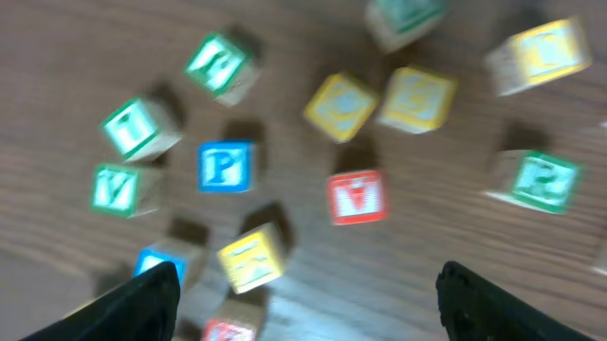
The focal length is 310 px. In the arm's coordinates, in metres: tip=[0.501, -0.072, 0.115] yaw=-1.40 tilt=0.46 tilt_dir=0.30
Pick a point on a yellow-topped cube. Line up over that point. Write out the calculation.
Yellow-topped cube: at (342, 104)
Spot straight below the gripper: (315, 219)
Gap right in the image: about 0.017 m
Gap up in the image: about 0.073 m
Image right, in the arm's axes = (cos(yaw), sin(yaw)) = (cos(-1.40), sin(-1.40)) = (0.170, -0.985)
Image up, in the arm's axes = (-sin(yaw), cos(yaw)) = (0.985, 0.170)
Move = gap right * image right + gap up * image up = 0.017 * (0.170, -0.985) + 0.073 * (0.985, 0.170) = (0.075, -0.004) m
Goal = tip + move = (0.501, -0.072) + (0.075, -0.004) = (0.576, -0.076) m
Length of the move = sqrt(0.075^2 + (-0.004)^2) = 0.075 m
Lined up already (within 0.02 m)? 0.075 >= 0.02, so no
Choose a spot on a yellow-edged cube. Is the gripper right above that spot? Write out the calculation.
Yellow-edged cube: at (253, 257)
Spot straight below the gripper: (315, 219)
Gap right in the image: about -0.036 m
Gap up in the image: about -0.019 m
Image right, in the arm's axes = (cos(yaw), sin(yaw)) = (cos(-1.40), sin(-1.40)) = (0.170, -0.985)
Image up, in the arm's axes = (-sin(yaw), cos(yaw)) = (0.985, 0.170)
Move = gap right * image right + gap up * image up = -0.036 * (0.170, -0.985) + (-0.019) * (0.985, 0.170) = (-0.025, 0.032) m
Goal = tip + move = (0.501, -0.072) + (-0.025, 0.032) = (0.476, -0.040) m
Length of the move = sqrt((-0.025)^2 + 0.032^2) = 0.041 m
Lined up (within 0.02 m)? 0.041 >= 0.02, so no
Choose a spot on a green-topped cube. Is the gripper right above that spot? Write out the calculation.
Green-topped cube: at (534, 176)
Spot straight below the gripper: (315, 219)
Gap right in the image: about 0.125 m
Gap up in the image: about 0.032 m
Image right, in the arm's axes = (cos(yaw), sin(yaw)) = (cos(-1.40), sin(-1.40)) = (0.170, -0.985)
Image up, in the arm's axes = (-sin(yaw), cos(yaw)) = (0.985, 0.170)
Move = gap right * image right + gap up * image up = 0.125 * (0.170, -0.985) + 0.032 * (0.985, 0.170) = (0.053, -0.118) m
Goal = tip + move = (0.501, -0.072) + (0.053, -0.118) = (0.554, -0.190) m
Length of the move = sqrt(0.053^2 + (-0.118)^2) = 0.129 m
Lined up (within 0.02 m)? 0.129 >= 0.02, so no
